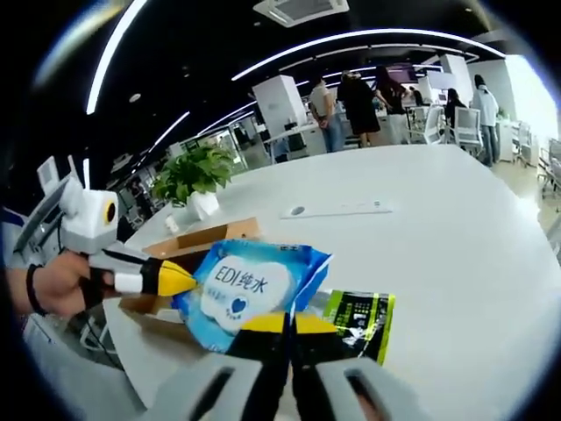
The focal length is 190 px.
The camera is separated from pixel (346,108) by 216.2 centimetres.
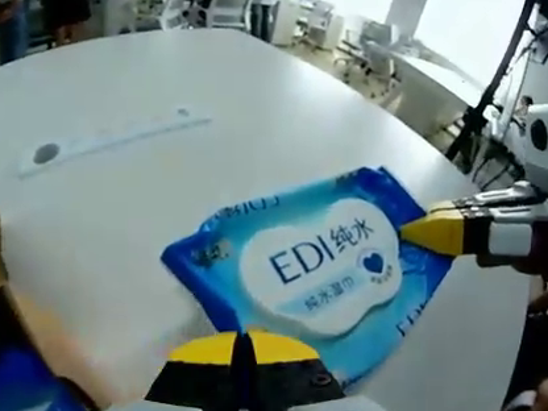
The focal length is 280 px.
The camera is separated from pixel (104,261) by 20.6 centimetres.
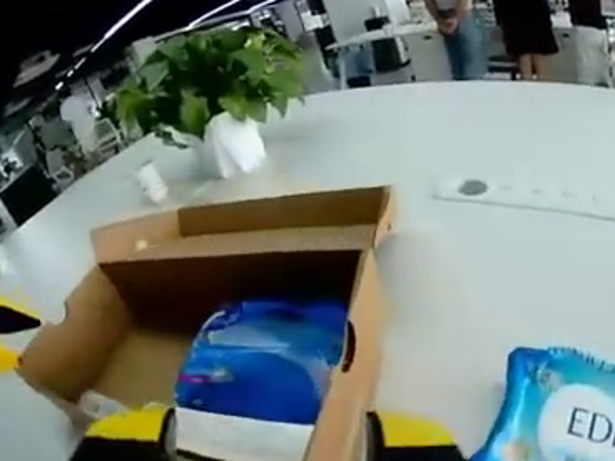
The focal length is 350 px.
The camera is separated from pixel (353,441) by 17.2 centimetres.
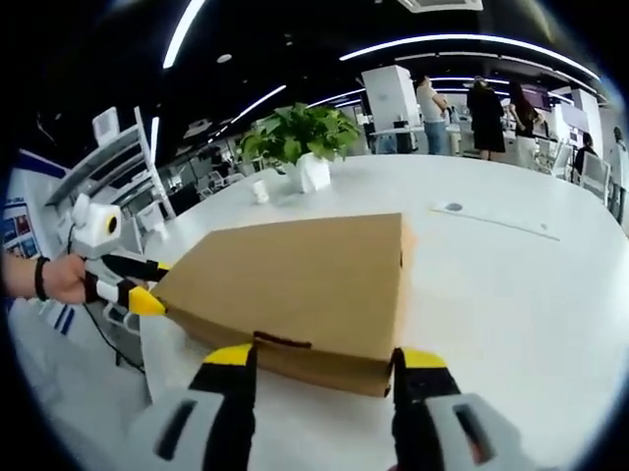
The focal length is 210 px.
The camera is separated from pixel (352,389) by 12.5 centimetres.
